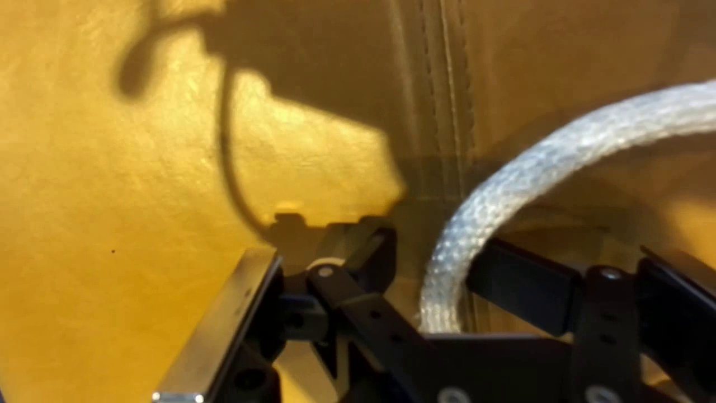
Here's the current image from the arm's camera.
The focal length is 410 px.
Query: Need the camera-distance difference: pixel (x=151, y=224) minus pixel (x=579, y=116). (in cm) No need to be exact.
Result: 3 centimeters
Query: What's the depth of pixel (x=140, y=74) in this frame, in cm? No need to be exact.
Result: 14 centimeters
Query: How far away from the viewer does pixel (x=357, y=155) sit, in cm? No need to be exact.
Result: 14 centimeters
Query: What's the 3D distance pixel (x=579, y=116) to pixel (x=375, y=145), in cm? No need to be exact.
Result: 6 centimeters
Query: What distance separates pixel (x=375, y=145) from the camera, in cm? No need to be exact.
Result: 14 centimeters
Query: Camera-to-pixel (x=643, y=216) range, in cm? No need to be exact.
Result: 14 centimeters
Query: Work out how far pixel (x=308, y=257) is from the camera's viewpoint. (in cm) No need to be exact.
Result: 16 centimeters
